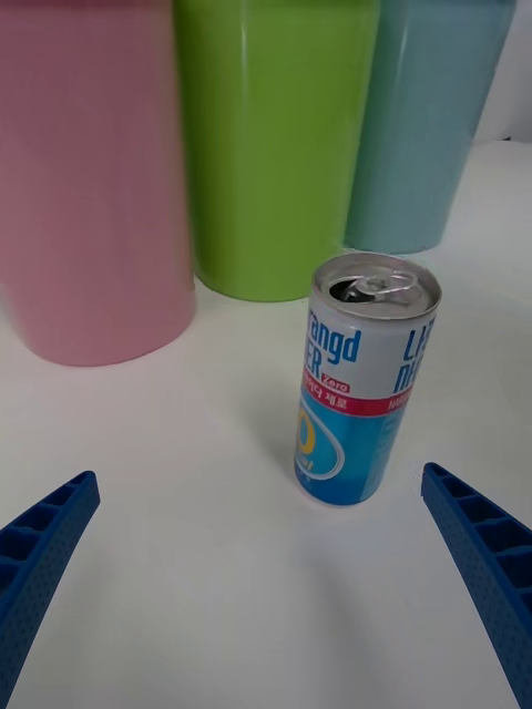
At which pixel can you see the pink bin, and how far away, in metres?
(89, 177), 0.245 metres

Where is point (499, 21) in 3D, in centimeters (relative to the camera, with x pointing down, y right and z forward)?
(-27.1, 18.9, 34.9)

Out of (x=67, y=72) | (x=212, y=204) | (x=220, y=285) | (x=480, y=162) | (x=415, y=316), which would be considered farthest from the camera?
(x=480, y=162)

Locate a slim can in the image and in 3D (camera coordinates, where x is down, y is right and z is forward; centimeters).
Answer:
[361,377], at (0.8, 4.0, 18.0)

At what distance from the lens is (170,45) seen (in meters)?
0.25

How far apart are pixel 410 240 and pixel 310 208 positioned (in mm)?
166

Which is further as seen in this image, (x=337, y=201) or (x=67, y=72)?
(x=337, y=201)

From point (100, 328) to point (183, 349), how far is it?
0.220 ft

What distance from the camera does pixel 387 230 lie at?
45.9cm

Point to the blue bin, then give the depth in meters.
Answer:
(426, 115), 0.382 meters

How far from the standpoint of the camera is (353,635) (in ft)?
0.62

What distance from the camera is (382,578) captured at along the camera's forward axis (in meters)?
0.21

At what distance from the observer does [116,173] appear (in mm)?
252

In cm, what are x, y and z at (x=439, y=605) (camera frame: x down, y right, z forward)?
(11.4, 8.0, 19.8)

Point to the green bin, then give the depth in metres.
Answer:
(272, 140), 0.309 metres

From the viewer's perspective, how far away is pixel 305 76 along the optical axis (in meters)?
0.28

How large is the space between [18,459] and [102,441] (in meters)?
0.05

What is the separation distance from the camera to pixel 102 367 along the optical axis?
1.087 feet

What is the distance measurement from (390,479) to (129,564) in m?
0.15

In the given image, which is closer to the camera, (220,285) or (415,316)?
(415,316)

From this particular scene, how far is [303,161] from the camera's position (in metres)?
0.32
